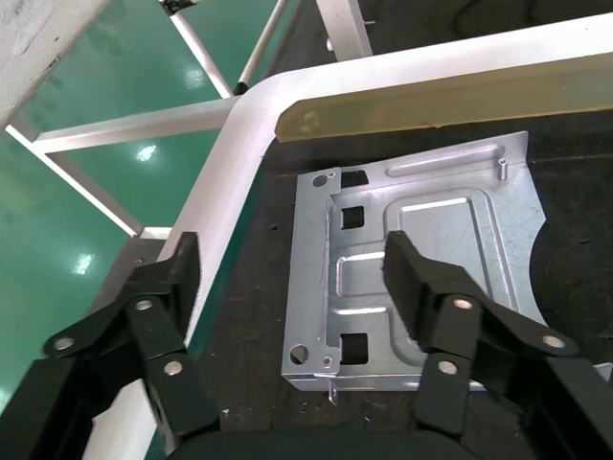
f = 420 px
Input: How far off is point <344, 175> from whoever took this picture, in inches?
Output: 10.0
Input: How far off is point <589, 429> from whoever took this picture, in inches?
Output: 3.3
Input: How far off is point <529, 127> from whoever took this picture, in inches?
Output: 9.3
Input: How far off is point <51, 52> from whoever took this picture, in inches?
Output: 5.3
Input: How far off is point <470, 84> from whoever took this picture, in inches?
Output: 10.5
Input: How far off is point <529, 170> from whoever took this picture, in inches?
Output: 8.7
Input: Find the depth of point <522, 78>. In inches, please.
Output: 10.1
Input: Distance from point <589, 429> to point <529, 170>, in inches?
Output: 6.5
